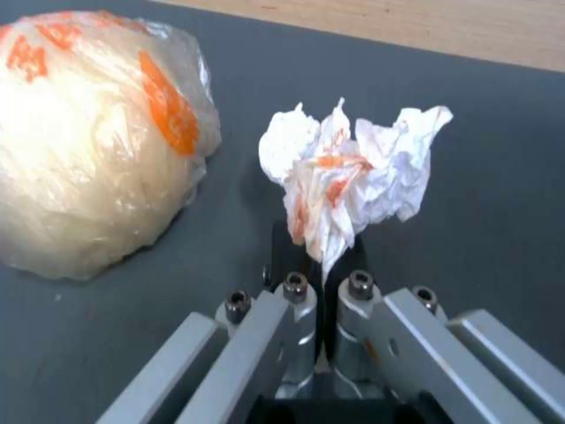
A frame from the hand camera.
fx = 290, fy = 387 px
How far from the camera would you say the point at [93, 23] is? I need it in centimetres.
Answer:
roughly 9.7 centimetres
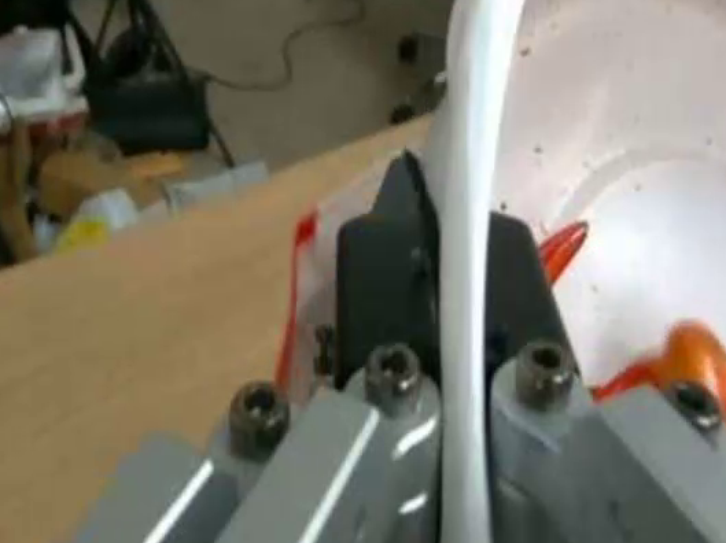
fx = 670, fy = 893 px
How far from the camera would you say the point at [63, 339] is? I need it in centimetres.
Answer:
roughly 55.4 centimetres
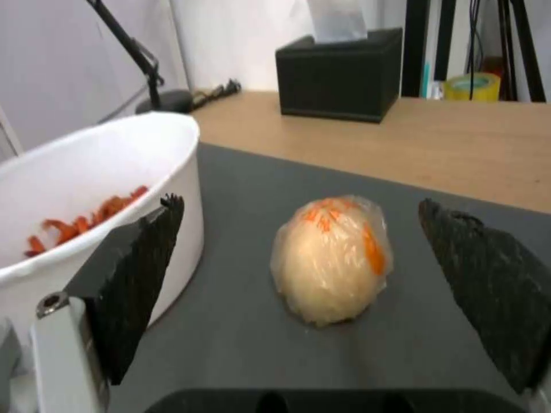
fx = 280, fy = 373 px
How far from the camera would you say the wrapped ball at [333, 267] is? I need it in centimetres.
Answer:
roughly 19.8 centimetres
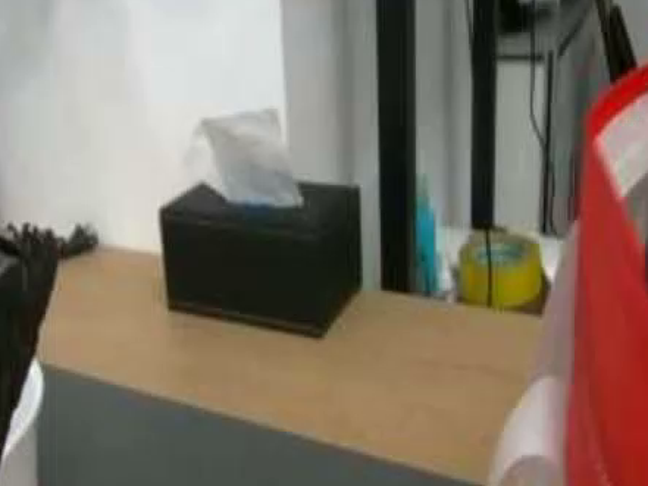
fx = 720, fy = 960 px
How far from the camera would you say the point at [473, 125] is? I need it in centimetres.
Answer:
roughly 146.4 centimetres
